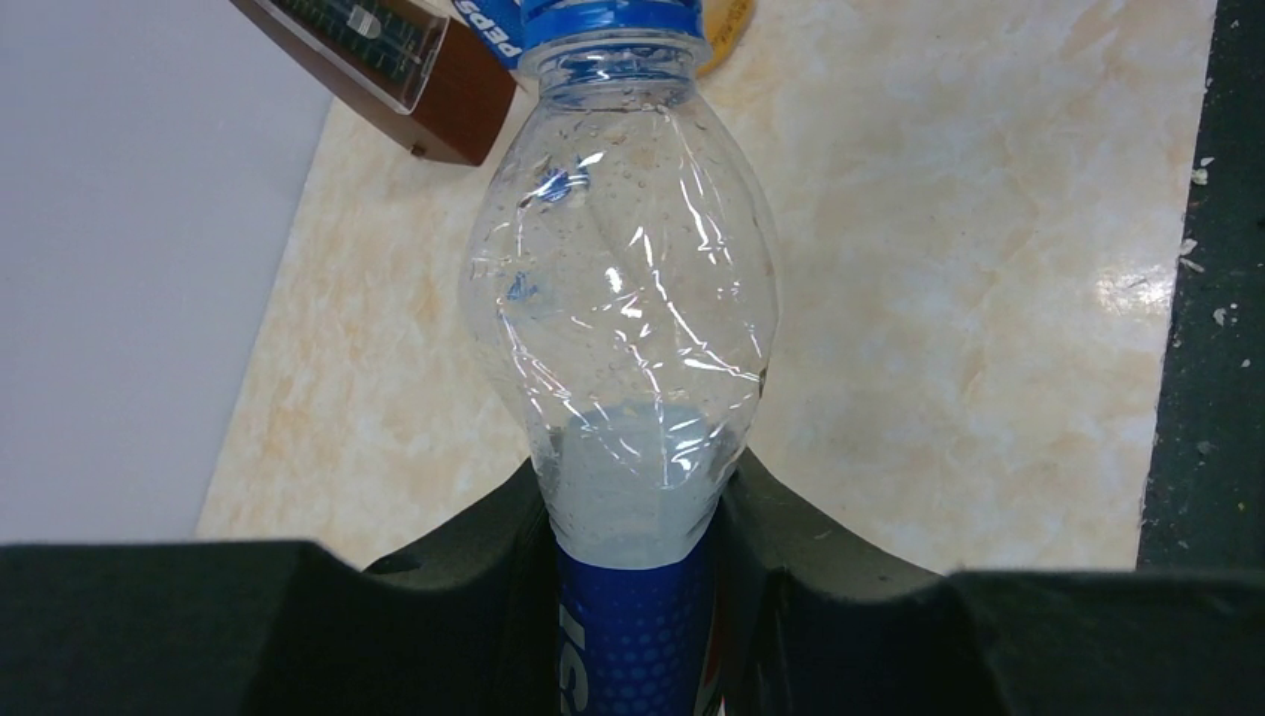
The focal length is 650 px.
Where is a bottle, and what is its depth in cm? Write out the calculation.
Position in the image: (621, 290)
Opposite edges: (482, 358), (767, 358)
Apparent size = 767 − 482 = 285 px
True size ≈ 4.2 cm
Distance = focal length × true size ÷ apparent size = 650 × 4.2 ÷ 285 = 9.6 cm
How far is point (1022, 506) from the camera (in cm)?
25.7
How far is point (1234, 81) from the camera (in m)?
0.254
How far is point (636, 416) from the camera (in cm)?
8.9
